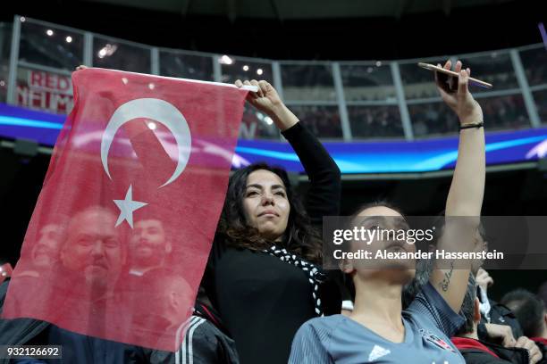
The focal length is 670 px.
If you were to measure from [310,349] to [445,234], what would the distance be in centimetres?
50

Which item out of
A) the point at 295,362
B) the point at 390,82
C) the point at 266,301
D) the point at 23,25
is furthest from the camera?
the point at 390,82

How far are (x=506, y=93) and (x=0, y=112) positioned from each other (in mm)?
6840

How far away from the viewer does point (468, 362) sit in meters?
2.00

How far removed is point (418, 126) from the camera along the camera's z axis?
9.66 meters

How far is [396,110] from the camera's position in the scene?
10.0 metres

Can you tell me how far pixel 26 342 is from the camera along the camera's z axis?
1.89m

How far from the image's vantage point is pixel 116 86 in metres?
2.10

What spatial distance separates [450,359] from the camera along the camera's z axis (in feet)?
5.04

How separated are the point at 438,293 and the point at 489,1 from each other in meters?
11.9

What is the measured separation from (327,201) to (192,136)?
475 millimetres

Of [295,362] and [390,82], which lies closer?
[295,362]

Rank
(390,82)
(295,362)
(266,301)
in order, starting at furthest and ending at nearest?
(390,82), (266,301), (295,362)

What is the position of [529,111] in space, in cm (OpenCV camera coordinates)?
(358, -98, 943)

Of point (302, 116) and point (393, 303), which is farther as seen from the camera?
point (302, 116)

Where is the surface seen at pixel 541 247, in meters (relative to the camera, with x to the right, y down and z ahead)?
(0.86, 0.21, 2.16)

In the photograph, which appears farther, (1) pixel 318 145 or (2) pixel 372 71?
(2) pixel 372 71

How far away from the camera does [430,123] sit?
31.6ft

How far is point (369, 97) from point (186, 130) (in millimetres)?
8418

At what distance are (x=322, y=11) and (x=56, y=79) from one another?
5.98 metres

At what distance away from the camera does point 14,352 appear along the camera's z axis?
6.16 ft

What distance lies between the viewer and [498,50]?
11398 millimetres

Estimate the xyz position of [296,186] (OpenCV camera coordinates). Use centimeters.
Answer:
(29, 5, 853)
